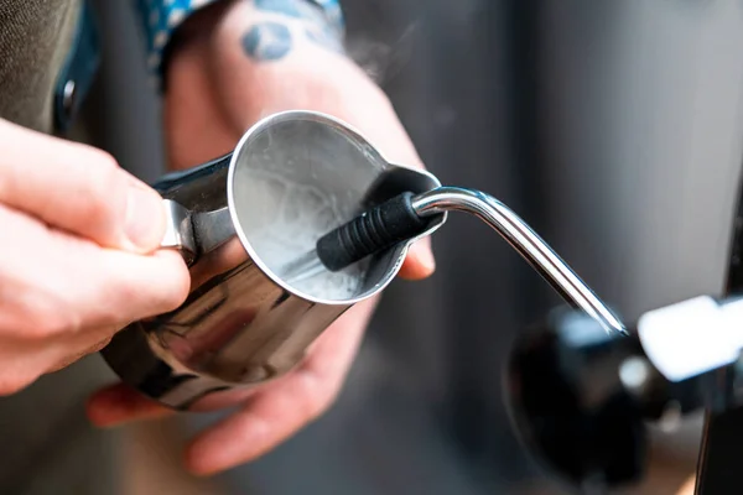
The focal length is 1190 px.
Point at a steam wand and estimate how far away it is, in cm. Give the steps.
Position in the image: (419, 217)
Edges: (322, 236), (619, 321)
Apparent span = sqrt((619 - 322)**2 + (321 - 236)**2) = 309 px
True span ~ 10.9 cm
Depth = focal length * true span / apparent span = 1190 * 10.9 / 309 = 42.0 cm
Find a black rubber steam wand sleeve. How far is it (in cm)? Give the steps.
Position in the image: (372, 233)
Edges: (320, 258), (415, 212)
Apparent span = sqrt((415 - 320)**2 + (258 - 212)**2) = 106 px
True span ~ 3.8 cm
Depth = focal length * true span / apparent span = 1190 * 3.8 / 106 = 42.7 cm
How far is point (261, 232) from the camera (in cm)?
45.6
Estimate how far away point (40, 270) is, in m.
0.363
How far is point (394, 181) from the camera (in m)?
0.448
